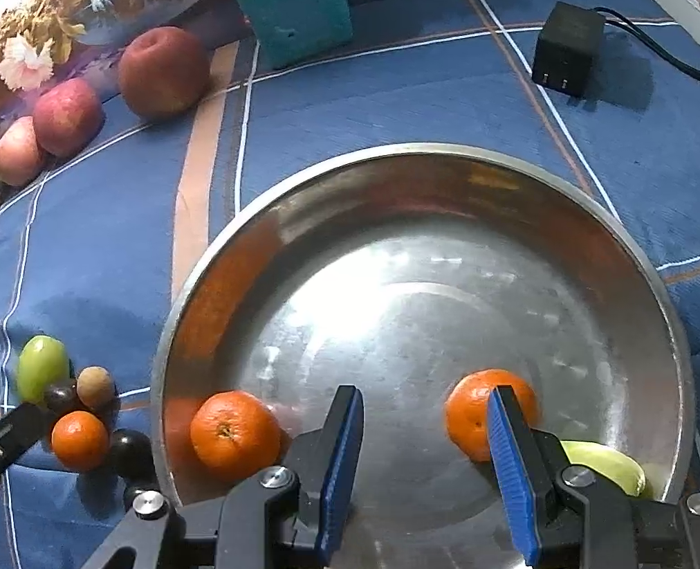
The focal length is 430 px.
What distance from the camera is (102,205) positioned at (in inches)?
11.45

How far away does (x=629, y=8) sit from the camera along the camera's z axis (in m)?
0.270

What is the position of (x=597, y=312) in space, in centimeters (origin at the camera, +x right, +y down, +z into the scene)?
(11.3, 1.3, 17.2)

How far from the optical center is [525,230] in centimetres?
19.2

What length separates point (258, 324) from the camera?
0.709 feet

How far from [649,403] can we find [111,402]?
283mm

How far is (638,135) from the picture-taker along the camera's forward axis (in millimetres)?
211

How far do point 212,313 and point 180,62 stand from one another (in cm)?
21.0

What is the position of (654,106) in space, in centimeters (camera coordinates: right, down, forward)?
(20.4, -12.6, 21.8)

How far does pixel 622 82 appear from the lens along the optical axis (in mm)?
232

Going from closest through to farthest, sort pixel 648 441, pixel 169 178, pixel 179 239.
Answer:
pixel 648 441, pixel 179 239, pixel 169 178

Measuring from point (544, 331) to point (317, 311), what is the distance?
0.111 metres

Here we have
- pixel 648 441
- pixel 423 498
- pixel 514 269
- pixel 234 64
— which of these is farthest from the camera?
pixel 234 64

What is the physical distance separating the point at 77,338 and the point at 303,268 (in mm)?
172

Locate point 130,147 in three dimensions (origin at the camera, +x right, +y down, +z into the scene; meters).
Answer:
(-0.190, -0.113, 0.313)

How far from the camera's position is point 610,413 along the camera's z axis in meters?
0.156

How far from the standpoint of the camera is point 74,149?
336mm

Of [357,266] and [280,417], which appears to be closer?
[280,417]

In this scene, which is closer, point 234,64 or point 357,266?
point 357,266

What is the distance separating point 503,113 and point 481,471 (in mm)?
208

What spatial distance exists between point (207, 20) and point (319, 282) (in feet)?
0.976

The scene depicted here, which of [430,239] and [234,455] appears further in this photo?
[430,239]

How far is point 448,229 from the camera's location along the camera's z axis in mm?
210
